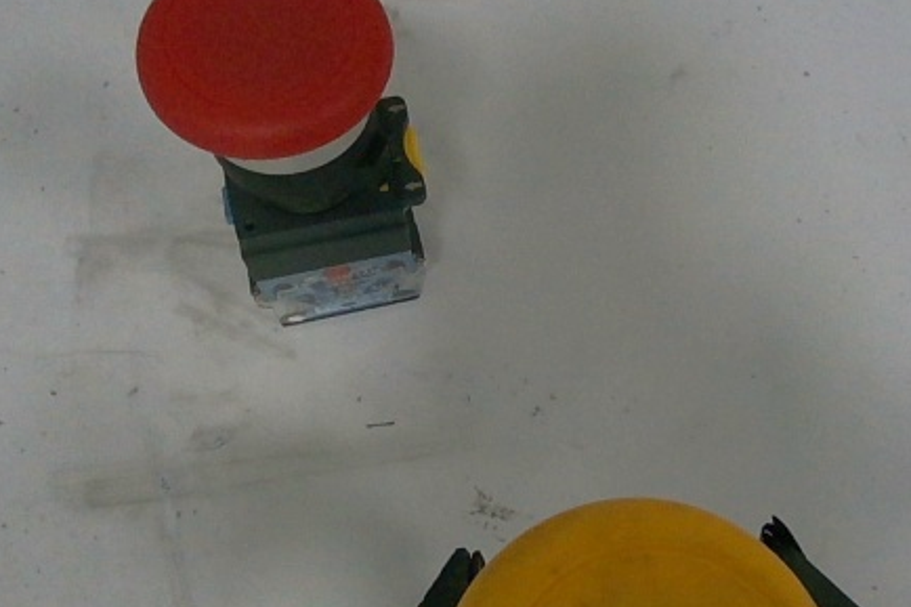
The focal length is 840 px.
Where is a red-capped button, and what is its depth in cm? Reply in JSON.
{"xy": [267, 45], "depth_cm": 12.7}
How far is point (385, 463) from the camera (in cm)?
18.1
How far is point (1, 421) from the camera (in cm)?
18.0
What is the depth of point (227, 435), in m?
0.181
